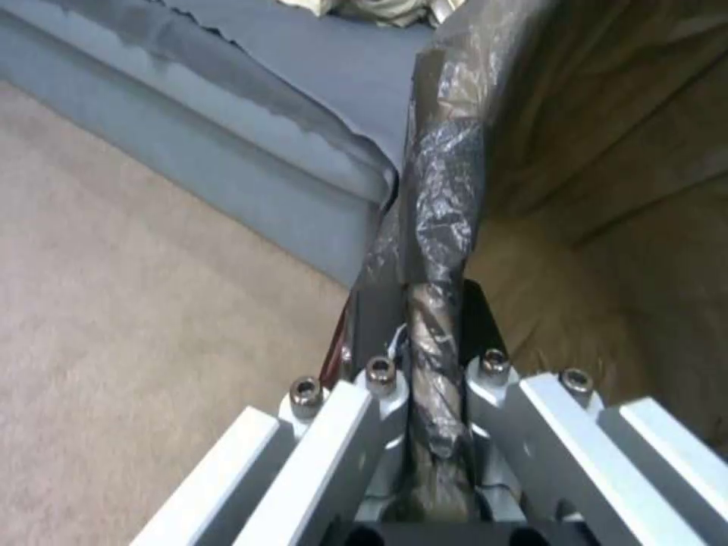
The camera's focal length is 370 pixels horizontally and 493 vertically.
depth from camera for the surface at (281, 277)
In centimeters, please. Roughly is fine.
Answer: 72 centimeters
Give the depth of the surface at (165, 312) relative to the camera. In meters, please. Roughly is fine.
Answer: 0.63 meters
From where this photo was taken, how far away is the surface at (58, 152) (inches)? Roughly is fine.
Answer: 34 inches
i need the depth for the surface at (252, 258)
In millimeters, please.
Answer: 743 millimeters
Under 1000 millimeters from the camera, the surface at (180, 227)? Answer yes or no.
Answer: yes
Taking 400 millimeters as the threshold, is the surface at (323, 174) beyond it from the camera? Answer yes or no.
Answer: yes
